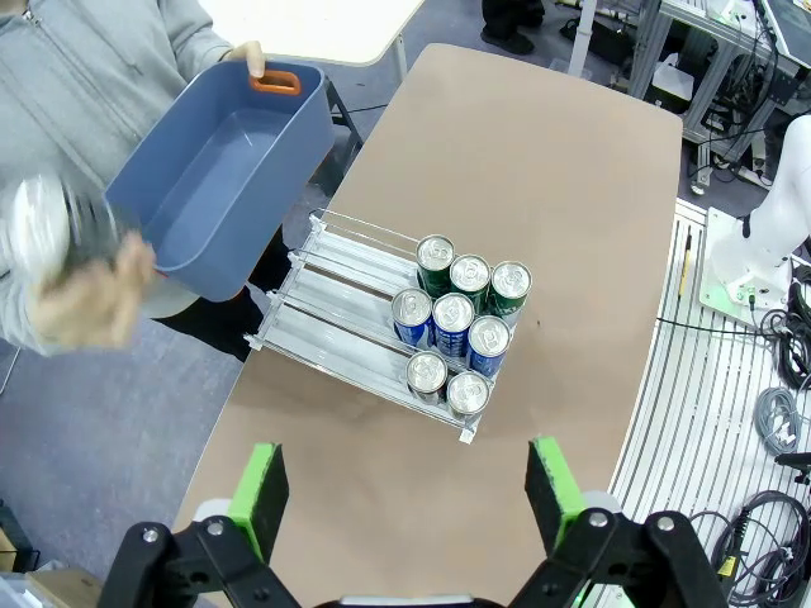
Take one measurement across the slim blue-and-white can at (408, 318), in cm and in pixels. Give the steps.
Actual size ≈ 4.5 cm
Endpoints: (393, 319), (430, 317)
Apparent size = √((430 - 393)² + (319 - 317)²) = 37 px
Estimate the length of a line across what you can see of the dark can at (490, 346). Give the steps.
Actual size ≈ 4.6 cm
Endpoints: (469, 339), (505, 351)
Apparent size = √((505 - 469)² + (351 - 339)²) = 38 px
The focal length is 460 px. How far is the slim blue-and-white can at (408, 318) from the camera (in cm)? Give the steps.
Depth = focal length × actual size / apparent size = 460 × 4.5 / 37 = 55.9 cm
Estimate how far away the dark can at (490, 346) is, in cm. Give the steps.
Depth = focal length × actual size / apparent size = 460 × 4.6 / 38 = 55.7 cm
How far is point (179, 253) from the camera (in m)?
0.528
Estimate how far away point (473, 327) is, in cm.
54.5
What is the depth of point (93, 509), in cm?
146.2
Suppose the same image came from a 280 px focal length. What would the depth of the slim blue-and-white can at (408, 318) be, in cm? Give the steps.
Depth = focal length × actual size / apparent size = 280 × 4.5 / 37 = 34.1 cm
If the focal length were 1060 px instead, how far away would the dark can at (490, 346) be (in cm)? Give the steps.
Depth = focal length × actual size / apparent size = 1060 × 4.6 / 38 = 128.3 cm
